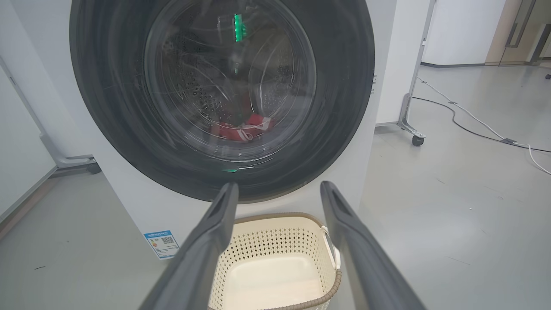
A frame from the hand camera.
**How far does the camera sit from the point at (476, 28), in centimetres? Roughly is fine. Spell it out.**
Two hundred twenty-one centimetres.

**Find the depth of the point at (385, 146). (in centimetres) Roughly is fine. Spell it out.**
One hundred ten centimetres.

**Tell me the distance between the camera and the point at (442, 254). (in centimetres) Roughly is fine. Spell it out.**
Sixty-three centimetres.

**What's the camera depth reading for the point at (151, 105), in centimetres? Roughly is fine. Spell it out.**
Thirty-eight centimetres.

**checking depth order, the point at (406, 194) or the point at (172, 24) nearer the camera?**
The point at (172, 24).

